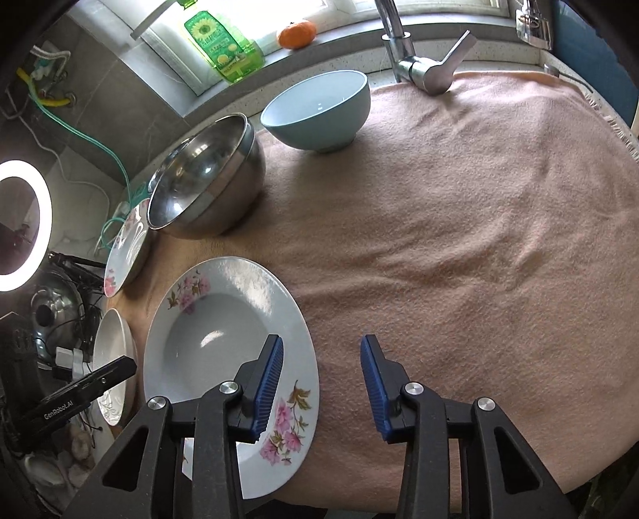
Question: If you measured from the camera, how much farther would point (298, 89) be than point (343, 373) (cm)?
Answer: 6.5 centimetres

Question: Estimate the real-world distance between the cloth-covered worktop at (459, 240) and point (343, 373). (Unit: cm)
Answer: 12.0 centimetres

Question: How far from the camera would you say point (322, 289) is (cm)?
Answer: 17.7 centimetres

